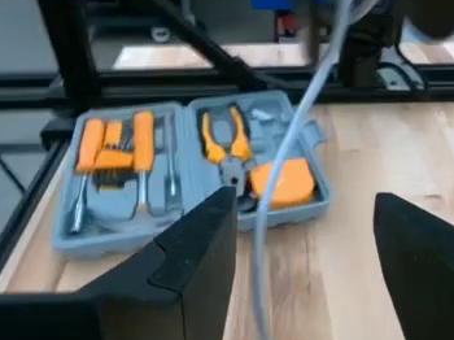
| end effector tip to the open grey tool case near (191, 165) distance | 327 millimetres |
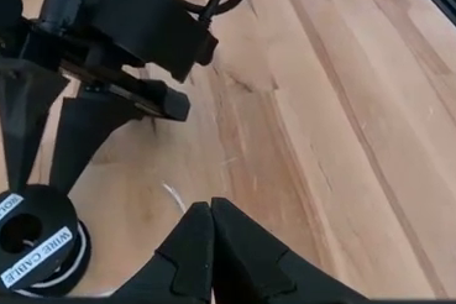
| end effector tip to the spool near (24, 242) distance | 168 millimetres |
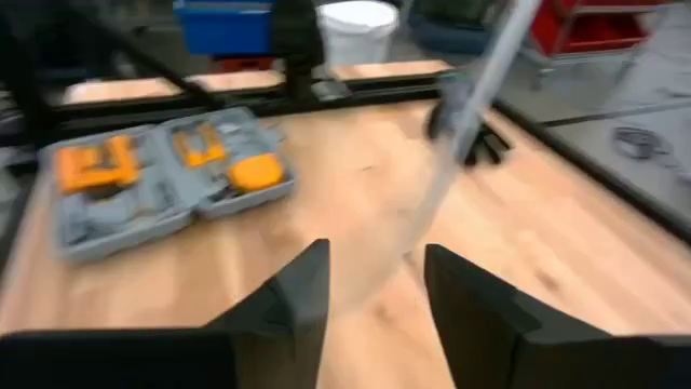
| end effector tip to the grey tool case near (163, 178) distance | 378 millimetres |
